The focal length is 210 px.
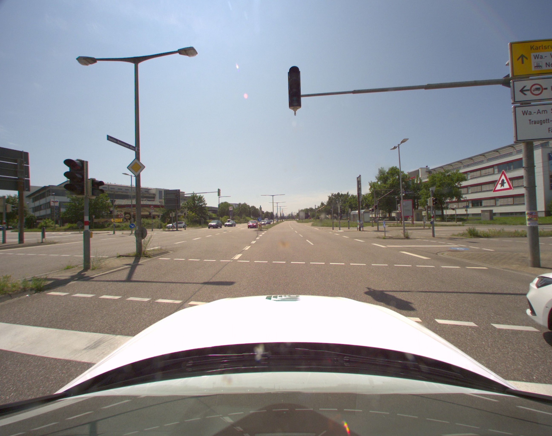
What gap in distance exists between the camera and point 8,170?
1465 centimetres

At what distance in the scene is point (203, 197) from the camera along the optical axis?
61.1 meters

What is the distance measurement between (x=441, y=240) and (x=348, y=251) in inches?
309

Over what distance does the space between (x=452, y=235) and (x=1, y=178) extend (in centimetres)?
3296

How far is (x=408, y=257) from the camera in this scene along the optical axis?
26.2 feet

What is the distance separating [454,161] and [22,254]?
75.3m

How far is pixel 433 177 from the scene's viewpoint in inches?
1678

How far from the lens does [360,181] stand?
24968mm

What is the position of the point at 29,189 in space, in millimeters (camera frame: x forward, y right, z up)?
(15615, -18968, 2022)

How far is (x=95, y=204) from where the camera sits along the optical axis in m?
44.5

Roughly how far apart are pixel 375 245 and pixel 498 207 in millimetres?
48199

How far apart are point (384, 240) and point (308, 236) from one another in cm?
647

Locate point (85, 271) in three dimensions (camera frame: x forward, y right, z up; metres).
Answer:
(6.44, -6.04, -1.70)

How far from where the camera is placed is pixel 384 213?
2896 inches

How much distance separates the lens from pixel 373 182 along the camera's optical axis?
6025cm

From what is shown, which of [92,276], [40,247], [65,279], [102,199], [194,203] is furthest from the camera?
[194,203]

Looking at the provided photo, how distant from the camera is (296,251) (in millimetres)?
9856

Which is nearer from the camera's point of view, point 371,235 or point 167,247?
point 167,247

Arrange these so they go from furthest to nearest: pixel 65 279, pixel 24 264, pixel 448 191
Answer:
pixel 448 191 > pixel 24 264 > pixel 65 279

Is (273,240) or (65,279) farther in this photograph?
(273,240)

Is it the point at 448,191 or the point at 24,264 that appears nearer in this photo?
the point at 24,264

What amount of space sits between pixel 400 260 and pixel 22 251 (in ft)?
60.8

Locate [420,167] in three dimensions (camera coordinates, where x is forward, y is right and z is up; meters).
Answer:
(63.15, 42.89, 14.79)
